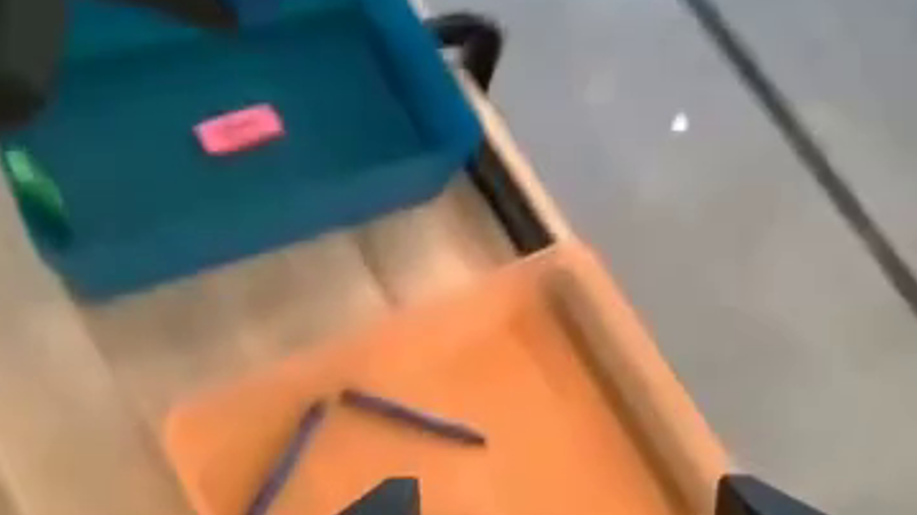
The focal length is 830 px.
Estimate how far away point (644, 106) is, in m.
1.991
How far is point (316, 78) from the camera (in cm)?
56.7
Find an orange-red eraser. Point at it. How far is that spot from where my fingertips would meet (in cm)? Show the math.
Where the fingertips would meet: at (581, 511), depth ~ 10.9 cm
Orange-red eraser: at (247, 126), depth ~ 53.2 cm
Forward = object depth - fingertip depth = 53.2 - 10.9 = 42.3 cm
Right of the fingertips ~ -17.3 cm
Down from the fingertips ~ -17.4 cm
Total distance = sqrt(forward**2 + right**2 + down**2) = sqrt(42.3**2 + (-17.3)**2 + (-17.4)**2) = 48.9 cm
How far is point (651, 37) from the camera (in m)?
2.103
